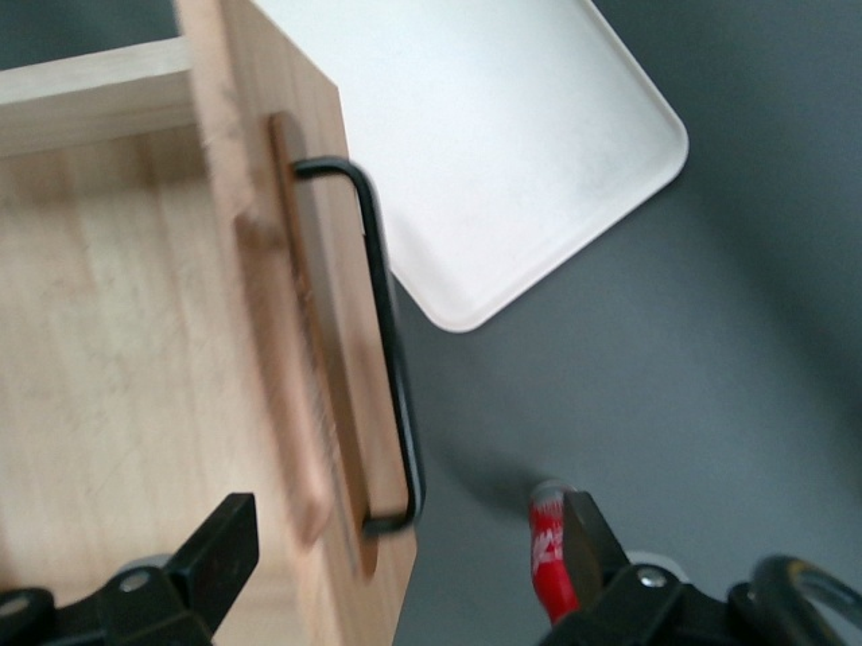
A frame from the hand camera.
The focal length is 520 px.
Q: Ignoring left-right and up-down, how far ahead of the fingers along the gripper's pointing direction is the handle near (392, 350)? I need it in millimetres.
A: About 73 millimetres.
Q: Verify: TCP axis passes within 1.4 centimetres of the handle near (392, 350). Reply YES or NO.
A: NO
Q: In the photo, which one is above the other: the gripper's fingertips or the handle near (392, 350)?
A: The handle near (392, 350).
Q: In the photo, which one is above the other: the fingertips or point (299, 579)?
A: The fingertips.
